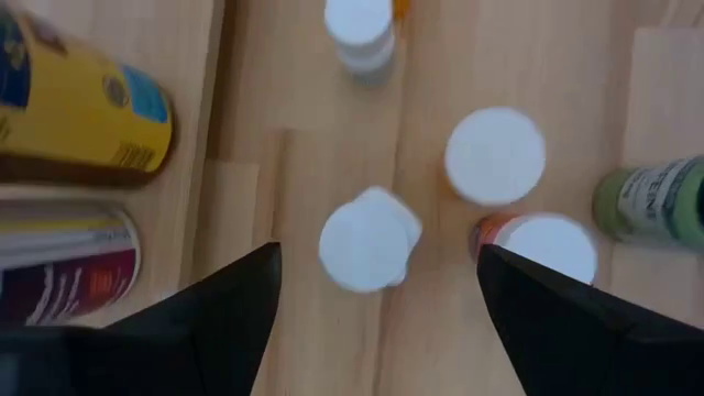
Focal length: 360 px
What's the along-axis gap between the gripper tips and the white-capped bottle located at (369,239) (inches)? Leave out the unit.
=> 1.7
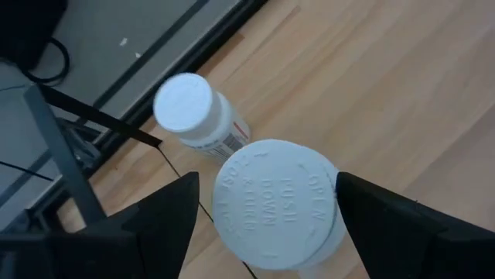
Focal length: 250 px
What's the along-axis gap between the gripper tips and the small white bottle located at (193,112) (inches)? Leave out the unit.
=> 2.5
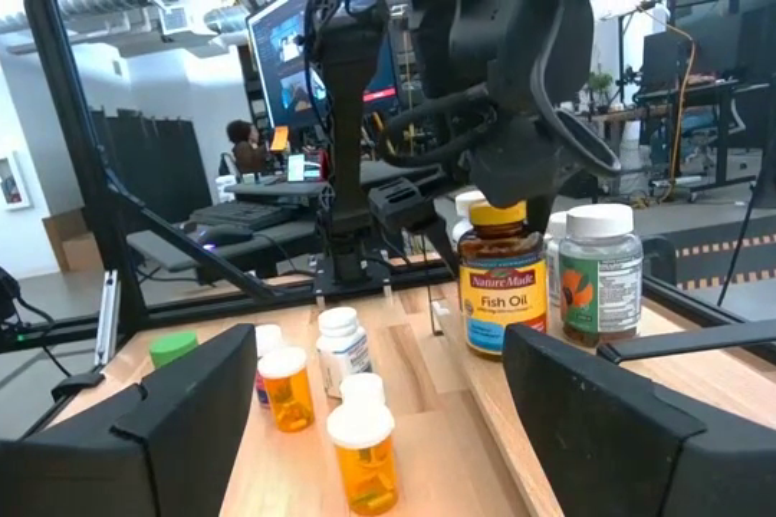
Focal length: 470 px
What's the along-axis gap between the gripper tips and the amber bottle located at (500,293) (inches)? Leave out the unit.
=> 9.8
